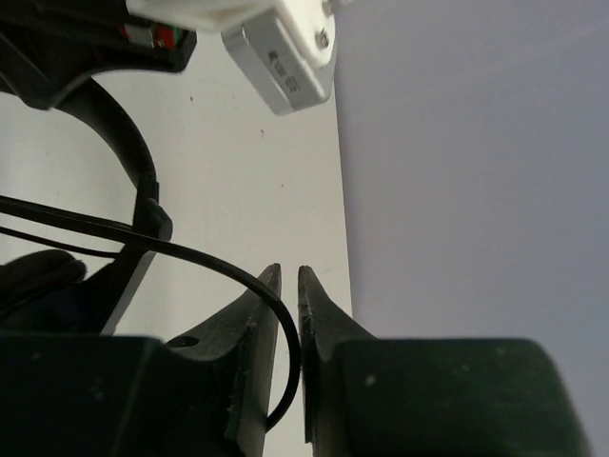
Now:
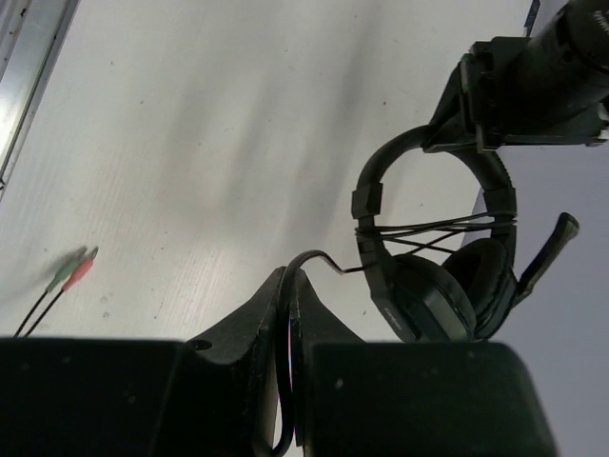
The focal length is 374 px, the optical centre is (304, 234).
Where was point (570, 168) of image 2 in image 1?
[404, 99]
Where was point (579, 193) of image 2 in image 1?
[419, 118]
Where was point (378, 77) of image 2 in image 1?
[171, 75]
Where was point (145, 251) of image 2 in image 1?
out of view
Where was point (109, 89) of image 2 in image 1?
out of view
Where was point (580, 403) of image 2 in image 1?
[496, 306]
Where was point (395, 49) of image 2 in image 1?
hidden
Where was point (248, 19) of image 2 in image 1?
out of view
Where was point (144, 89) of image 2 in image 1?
out of view
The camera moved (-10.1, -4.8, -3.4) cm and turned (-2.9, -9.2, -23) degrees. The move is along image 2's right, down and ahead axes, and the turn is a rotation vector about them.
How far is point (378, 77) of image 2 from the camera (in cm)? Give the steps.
Same point in image 1: (171, 75)
Lens distortion: small
Without the rotation = (171, 75) rotated by (2.9, 9.2, 23) degrees = (306, 30)
Disparity in x = 306 - 378 = -72 px
Pixels from centre = 306 - 304 = 2 px
Depth = (focal length * move right - pixels from centre * move ahead) / disparity = (374 * (-10.1) - 2 * (-3.4)) / (-72) = (-3777.4 - (-6.8)) / (-72) = -3770.6 / (-72) = 52.4 cm
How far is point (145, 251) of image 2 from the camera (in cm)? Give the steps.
Same point in image 1: out of view, so can't triangulate
Depth: about 37.0 cm
